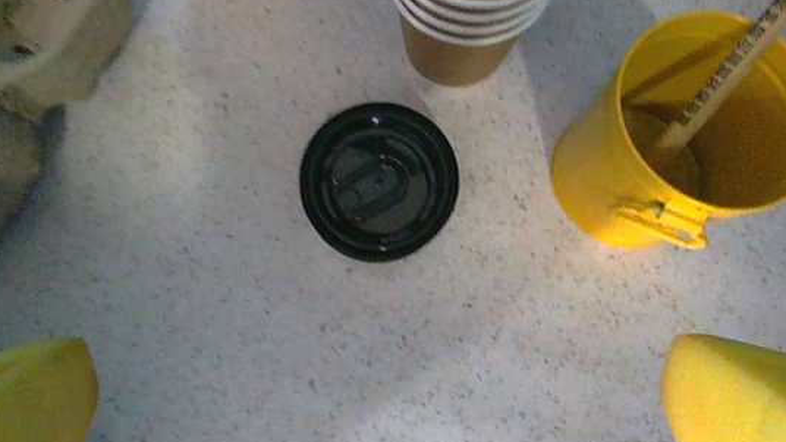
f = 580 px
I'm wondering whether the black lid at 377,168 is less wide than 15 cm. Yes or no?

yes

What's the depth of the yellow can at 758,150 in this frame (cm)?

approx. 29.0 cm

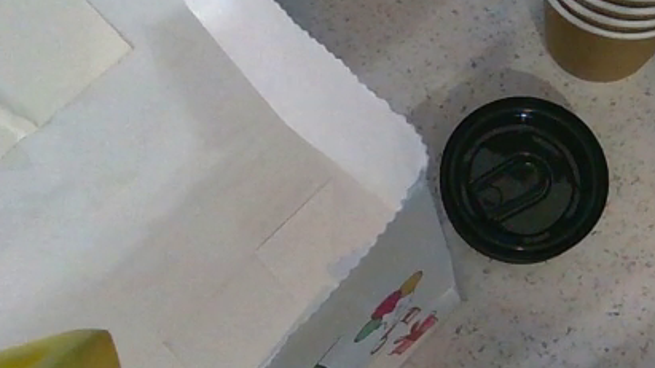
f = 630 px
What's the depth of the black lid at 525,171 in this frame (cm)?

approx. 35.2 cm

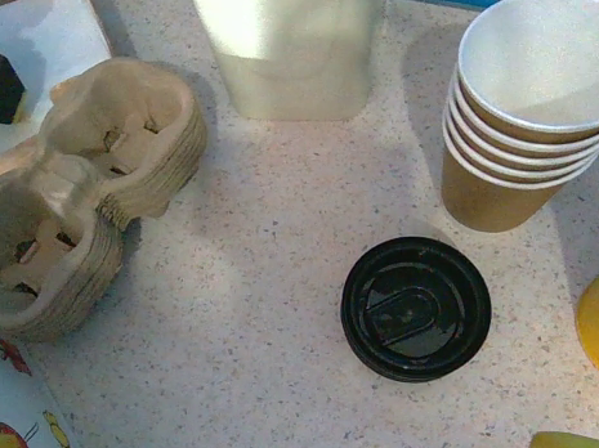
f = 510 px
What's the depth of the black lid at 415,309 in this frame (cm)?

approx. 32.5 cm

